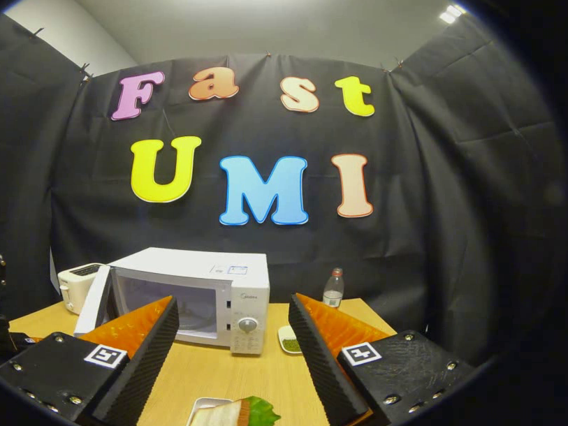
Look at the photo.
Give me the depth of the point at (256, 283). -> Maybe 43.2 centimetres.
Give me the depth of the point at (318, 70). -> Maybe 91.5 centimetres.
Give me the depth of the point at (77, 166). -> Maybe 70.0 centimetres.
Give me the depth of the point at (77, 146). -> Maybe 70.2 centimetres.
